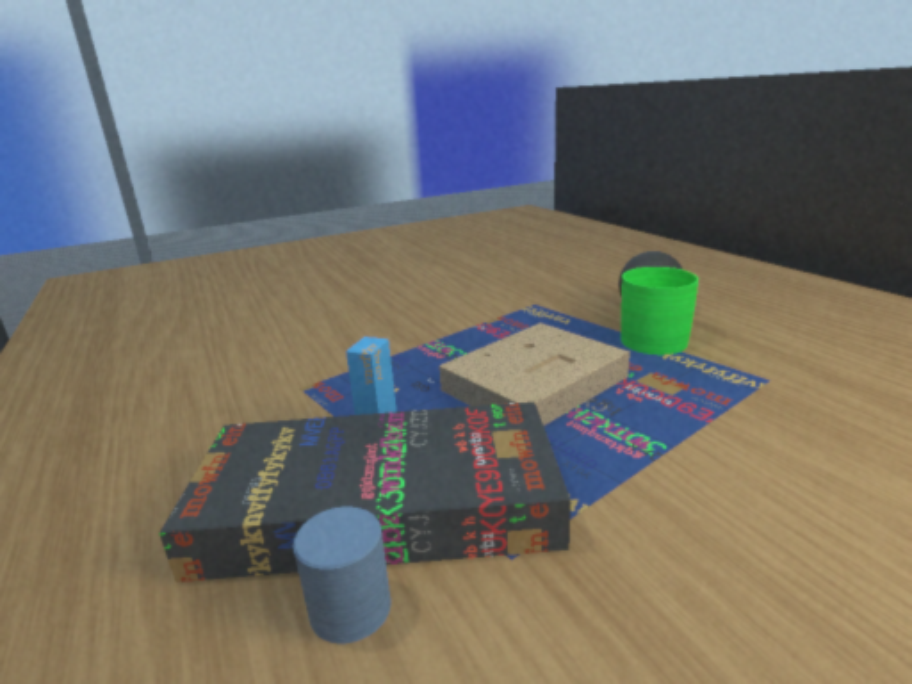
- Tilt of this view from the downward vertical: 66°
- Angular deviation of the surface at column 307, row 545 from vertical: 89°
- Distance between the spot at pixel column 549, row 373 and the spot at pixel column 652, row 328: 0.118 m
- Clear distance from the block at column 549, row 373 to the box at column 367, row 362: 0.063 m
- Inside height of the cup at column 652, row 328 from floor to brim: 0.061 m
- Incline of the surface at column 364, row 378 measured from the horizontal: 90°
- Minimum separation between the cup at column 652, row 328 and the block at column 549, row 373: 0.046 m
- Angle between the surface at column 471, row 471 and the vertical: 90°
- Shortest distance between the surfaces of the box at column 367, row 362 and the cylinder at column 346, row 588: 0.111 m
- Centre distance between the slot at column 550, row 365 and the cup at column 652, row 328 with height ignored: 0.141 m
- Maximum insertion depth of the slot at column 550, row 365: 0.004 m
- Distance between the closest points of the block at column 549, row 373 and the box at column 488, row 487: 0.012 m
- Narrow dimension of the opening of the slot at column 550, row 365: 0.019 m
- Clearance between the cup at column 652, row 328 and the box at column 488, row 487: 0.177 m
